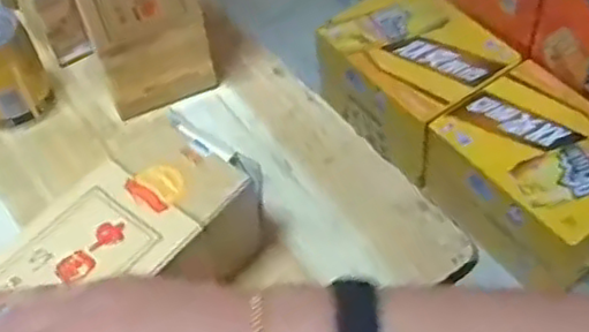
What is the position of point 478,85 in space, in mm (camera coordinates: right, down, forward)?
(278, -121, 1156)

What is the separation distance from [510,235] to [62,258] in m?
0.769

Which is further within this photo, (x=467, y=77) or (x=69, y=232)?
(x=467, y=77)

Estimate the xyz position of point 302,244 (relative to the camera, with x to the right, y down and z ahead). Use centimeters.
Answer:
(0.6, 6.0, 57.8)

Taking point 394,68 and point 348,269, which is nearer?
point 348,269

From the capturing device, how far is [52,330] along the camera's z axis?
0.390 metres

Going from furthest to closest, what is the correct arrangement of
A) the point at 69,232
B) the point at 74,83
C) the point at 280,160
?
the point at 74,83 > the point at 280,160 > the point at 69,232

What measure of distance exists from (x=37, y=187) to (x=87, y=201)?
0.145 metres

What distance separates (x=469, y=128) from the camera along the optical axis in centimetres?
112.2

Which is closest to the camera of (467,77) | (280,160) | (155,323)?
(155,323)

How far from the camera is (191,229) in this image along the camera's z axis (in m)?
0.480

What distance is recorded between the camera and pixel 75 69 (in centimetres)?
71.3

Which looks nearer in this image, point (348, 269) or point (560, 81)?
point (348, 269)

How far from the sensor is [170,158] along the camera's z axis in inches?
20.21

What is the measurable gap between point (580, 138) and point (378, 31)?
0.351 m

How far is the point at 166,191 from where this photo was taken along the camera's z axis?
1.635 ft

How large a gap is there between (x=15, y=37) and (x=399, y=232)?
13.56 inches

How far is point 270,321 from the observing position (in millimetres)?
396

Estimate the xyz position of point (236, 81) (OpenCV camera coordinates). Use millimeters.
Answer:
(-51, -75, 679)

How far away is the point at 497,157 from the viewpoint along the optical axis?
1.073 meters

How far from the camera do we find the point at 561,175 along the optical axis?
3.429 ft

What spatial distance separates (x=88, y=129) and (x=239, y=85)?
13.6 centimetres

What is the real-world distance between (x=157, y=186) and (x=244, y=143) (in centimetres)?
14.6
